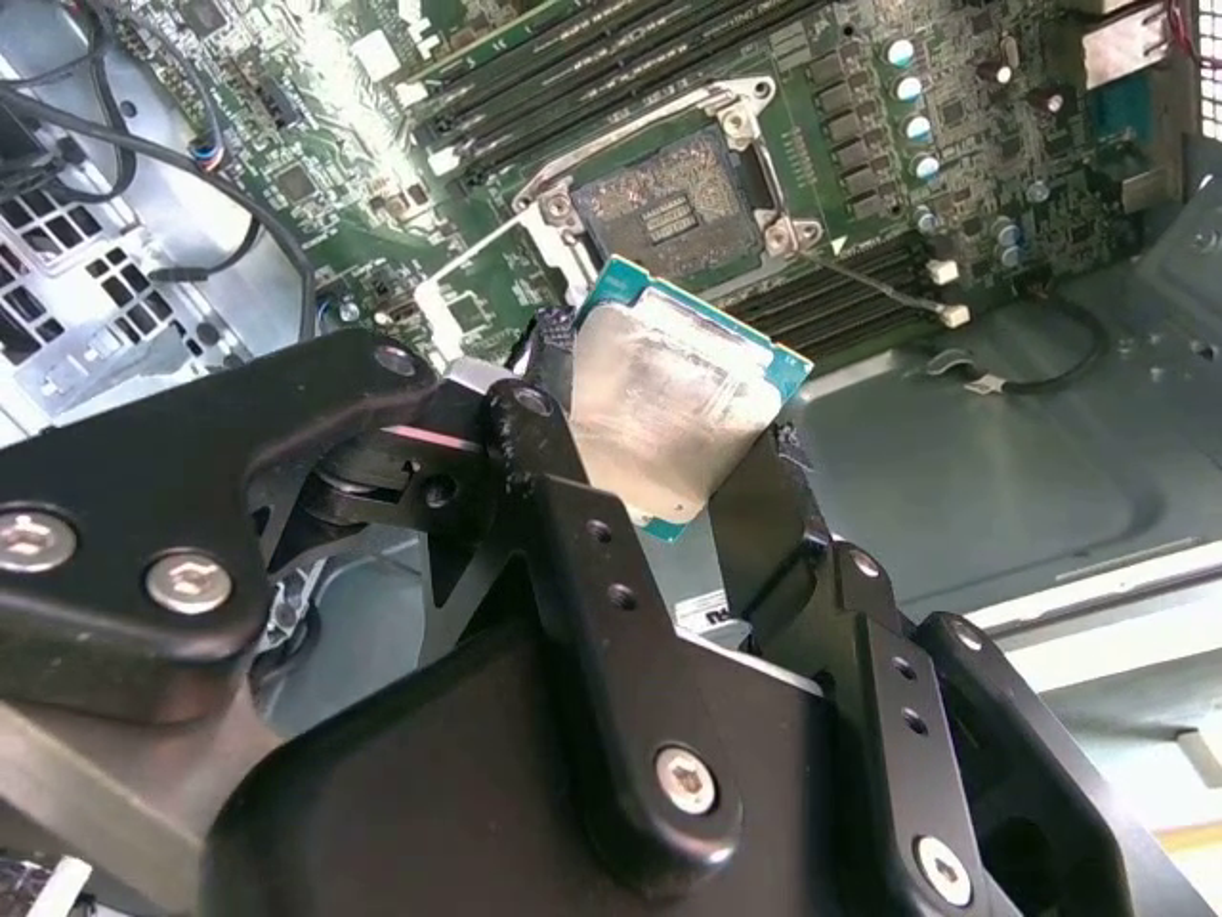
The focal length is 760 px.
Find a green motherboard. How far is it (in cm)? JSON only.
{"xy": [461, 153], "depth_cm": 26.2}
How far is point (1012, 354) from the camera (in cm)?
28.6
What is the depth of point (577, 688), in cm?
6.8
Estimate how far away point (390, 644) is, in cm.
32.1
